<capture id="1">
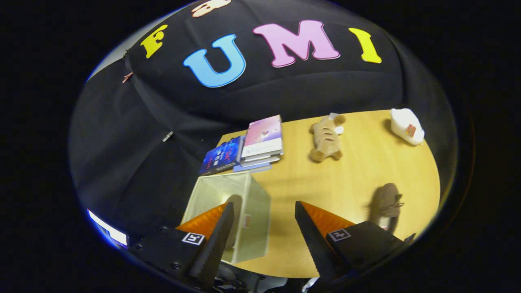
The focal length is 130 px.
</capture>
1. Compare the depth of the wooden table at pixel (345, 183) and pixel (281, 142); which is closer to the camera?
The wooden table at pixel (345, 183) is closer to the camera.
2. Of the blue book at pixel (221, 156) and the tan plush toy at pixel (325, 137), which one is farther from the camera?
Farther: the blue book
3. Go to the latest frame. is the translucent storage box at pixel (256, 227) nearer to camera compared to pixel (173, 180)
yes
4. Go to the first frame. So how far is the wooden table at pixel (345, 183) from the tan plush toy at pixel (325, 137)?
Just about 201 mm.
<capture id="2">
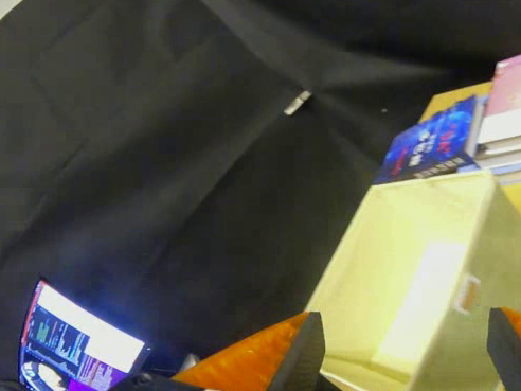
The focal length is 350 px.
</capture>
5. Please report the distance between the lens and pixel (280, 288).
Close to 1102 mm.
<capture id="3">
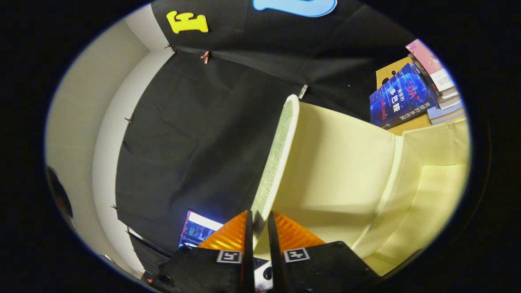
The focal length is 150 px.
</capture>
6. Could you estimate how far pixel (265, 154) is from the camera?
Around 811 mm.
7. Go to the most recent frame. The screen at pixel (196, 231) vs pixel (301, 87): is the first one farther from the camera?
no
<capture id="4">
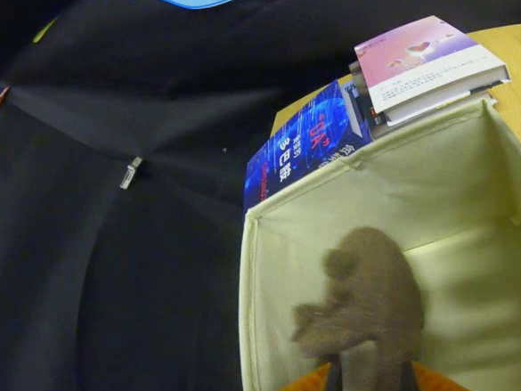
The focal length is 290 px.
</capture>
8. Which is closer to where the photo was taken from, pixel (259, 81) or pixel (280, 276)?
Pixel (280, 276) is closer.
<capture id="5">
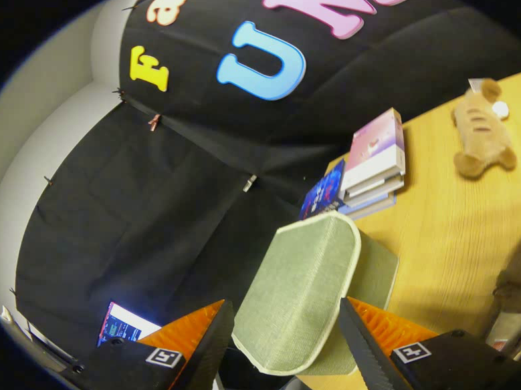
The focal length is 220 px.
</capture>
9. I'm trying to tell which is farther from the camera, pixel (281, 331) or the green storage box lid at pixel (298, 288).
That's the green storage box lid at pixel (298, 288).
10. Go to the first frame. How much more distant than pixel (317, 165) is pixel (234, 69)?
Close to 93 mm.
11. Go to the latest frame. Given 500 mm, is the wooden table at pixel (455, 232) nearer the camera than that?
yes
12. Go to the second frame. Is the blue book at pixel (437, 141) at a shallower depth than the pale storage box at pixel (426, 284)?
no
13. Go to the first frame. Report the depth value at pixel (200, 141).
Looks like 1043 mm.
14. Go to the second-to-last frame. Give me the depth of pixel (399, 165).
Estimated at 177 mm.
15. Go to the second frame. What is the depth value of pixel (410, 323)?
Maybe 457 mm.
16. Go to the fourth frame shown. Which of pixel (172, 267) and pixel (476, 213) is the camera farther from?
Pixel (172, 267), by depth.
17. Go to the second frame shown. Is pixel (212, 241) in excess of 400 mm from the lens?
yes
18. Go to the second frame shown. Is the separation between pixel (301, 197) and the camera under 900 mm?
no
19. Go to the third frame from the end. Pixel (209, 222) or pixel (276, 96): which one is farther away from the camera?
It would be pixel (276, 96).
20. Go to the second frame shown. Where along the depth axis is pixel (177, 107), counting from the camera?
Looks like 1089 mm.
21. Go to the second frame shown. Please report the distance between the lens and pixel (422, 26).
696 mm from the camera.
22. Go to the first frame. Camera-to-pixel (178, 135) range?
Around 950 mm.
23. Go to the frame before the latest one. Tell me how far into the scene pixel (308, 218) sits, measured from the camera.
I'd say 238 mm.
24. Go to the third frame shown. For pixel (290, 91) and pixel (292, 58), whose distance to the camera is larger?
Pixel (290, 91), I'd say.
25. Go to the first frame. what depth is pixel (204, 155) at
Depth: 1069 mm.
